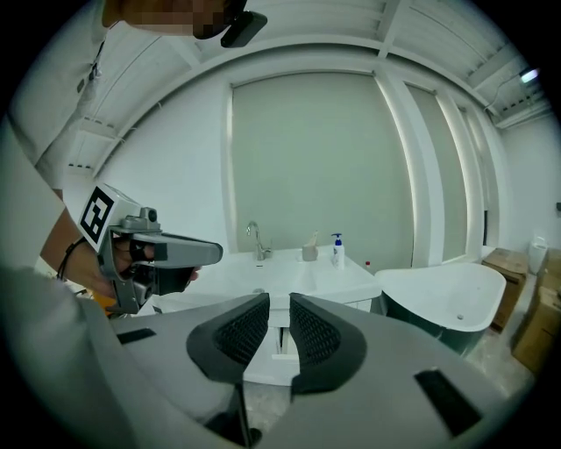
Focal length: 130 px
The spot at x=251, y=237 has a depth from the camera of 106.7 centimeters.
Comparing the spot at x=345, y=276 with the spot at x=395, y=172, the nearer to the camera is the spot at x=345, y=276.
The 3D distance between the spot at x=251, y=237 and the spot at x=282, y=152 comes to 75.2 centimeters.
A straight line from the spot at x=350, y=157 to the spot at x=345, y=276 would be 95.1 centimeters long.
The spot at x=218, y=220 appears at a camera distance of 94.8 centimeters.
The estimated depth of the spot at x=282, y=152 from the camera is 99.9 centimeters.
